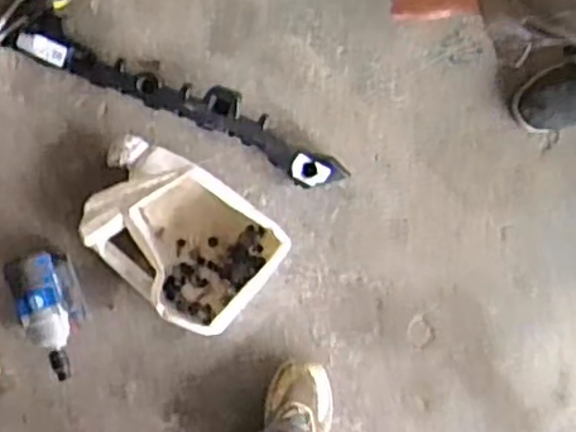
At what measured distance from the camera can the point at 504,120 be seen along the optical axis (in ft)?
4.37

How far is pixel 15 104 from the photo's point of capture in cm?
119.5

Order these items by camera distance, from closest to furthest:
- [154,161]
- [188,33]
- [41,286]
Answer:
[41,286] < [154,161] < [188,33]

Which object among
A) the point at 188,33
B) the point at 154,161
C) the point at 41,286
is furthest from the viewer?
the point at 188,33

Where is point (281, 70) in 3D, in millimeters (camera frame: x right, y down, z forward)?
(-12, -244, 1267)

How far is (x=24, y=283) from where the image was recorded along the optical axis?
0.94 m

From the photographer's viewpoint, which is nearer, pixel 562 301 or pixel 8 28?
pixel 8 28

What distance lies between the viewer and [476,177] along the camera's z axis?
4.319ft

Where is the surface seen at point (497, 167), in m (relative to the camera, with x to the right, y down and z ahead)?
(0.360, -0.084, 1.325)

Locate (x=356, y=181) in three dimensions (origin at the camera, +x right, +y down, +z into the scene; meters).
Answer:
(0.115, -0.058, 1.274)

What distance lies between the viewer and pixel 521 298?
1.30 meters

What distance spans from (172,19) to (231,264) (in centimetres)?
41.6

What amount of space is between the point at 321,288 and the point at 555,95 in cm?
51.2

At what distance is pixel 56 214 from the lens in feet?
3.91

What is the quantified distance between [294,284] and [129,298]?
268mm

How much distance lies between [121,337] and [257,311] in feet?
0.72

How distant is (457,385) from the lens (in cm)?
127.9

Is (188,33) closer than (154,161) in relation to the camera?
No

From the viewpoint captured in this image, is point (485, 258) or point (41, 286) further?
point (485, 258)

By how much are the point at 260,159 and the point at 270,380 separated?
1.169ft

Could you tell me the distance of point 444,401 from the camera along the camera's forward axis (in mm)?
1279

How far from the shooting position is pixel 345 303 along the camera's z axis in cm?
126.3

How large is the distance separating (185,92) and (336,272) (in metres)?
0.39
